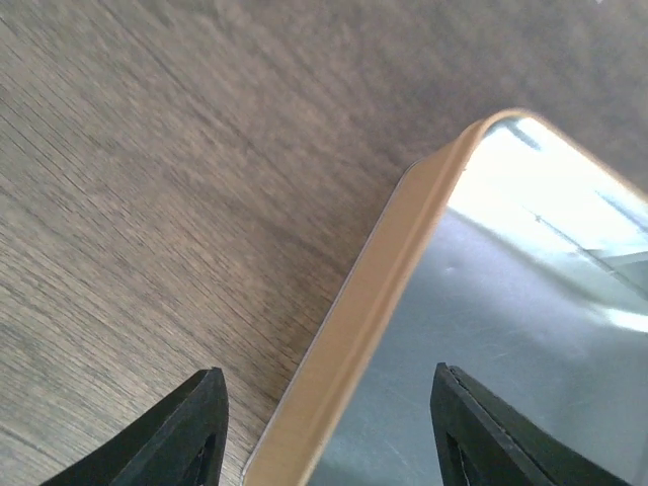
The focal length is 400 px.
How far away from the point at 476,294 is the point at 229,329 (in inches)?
4.59

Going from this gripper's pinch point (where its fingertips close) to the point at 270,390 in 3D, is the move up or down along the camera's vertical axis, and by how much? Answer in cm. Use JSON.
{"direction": "down", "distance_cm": 2.5}

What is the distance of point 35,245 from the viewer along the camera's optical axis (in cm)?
14.7

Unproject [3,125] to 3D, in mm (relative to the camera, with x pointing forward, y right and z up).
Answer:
(149, -123, 46)

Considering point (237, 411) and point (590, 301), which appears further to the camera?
point (590, 301)

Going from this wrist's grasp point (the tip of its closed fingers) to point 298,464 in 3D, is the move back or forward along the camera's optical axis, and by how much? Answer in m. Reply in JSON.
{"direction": "forward", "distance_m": 0.027}

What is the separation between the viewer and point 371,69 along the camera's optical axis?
0.191 m

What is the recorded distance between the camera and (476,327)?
0.622 ft

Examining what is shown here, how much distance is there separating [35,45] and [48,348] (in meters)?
0.118

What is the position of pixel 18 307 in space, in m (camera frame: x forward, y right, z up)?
(0.144, -0.113, -0.022)

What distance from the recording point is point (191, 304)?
0.521 ft

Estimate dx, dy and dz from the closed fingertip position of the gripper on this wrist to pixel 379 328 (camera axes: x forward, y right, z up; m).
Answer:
(0.033, 0.016, 0.008)

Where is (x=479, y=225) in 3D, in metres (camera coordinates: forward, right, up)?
(0.196, 0.075, 0.011)

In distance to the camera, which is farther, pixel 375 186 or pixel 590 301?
pixel 590 301

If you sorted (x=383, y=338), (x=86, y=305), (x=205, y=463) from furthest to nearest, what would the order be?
(x=383, y=338), (x=86, y=305), (x=205, y=463)

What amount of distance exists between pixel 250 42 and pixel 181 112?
46 mm

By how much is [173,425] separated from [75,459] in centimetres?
11.0

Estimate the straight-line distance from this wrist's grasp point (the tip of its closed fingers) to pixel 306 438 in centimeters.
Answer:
4.1

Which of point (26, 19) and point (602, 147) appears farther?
point (602, 147)

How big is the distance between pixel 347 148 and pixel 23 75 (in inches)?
5.21

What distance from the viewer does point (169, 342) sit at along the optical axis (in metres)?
0.155

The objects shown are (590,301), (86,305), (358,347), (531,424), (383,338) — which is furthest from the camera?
(590,301)

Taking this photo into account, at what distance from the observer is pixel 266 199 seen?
171 millimetres

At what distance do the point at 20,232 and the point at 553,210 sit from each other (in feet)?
0.741

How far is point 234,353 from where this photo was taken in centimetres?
16.1

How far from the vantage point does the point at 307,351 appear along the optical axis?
0.168m

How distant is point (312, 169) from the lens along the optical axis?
178 millimetres
